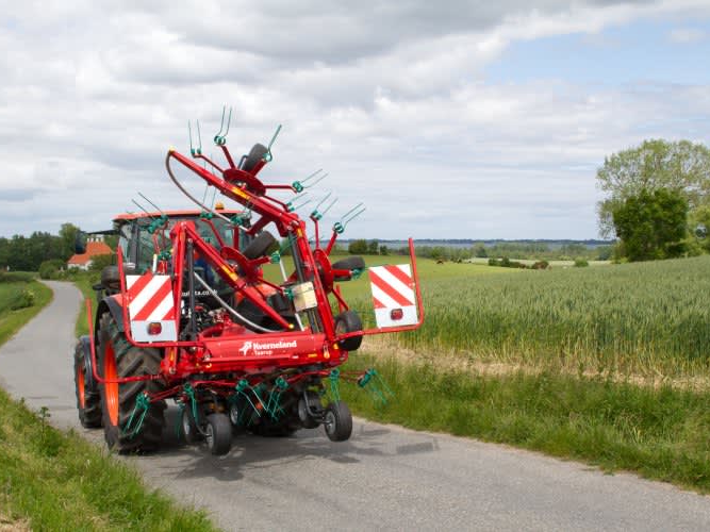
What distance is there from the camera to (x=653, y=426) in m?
6.99

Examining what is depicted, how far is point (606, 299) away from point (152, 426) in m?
8.62

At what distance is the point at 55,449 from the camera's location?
6.86 metres

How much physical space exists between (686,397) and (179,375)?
4600 mm

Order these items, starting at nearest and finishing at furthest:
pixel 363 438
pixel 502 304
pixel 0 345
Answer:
pixel 363 438 < pixel 502 304 < pixel 0 345

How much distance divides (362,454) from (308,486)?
1080mm

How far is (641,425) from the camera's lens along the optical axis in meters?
7.08

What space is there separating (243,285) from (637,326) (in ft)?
18.5

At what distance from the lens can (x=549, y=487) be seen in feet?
19.1

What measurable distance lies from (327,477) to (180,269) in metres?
2.17

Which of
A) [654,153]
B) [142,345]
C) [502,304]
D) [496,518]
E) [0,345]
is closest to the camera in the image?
[496,518]

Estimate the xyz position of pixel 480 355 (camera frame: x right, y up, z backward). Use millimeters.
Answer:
(1878, -1346, -11761)

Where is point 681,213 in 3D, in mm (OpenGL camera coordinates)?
(28824, 4647, -69750)

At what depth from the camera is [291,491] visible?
6010 mm

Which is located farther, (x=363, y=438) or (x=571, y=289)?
(x=571, y=289)

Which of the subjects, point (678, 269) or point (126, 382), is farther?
point (678, 269)

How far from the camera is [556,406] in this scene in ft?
25.4

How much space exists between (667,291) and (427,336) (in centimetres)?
482

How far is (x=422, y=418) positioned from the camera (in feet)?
27.0

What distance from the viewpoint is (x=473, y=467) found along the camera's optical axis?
21.3 ft

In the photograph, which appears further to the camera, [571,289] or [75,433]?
[571,289]

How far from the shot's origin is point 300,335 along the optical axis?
6589mm

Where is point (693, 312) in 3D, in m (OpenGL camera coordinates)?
(4.38, -0.60, -10.24)
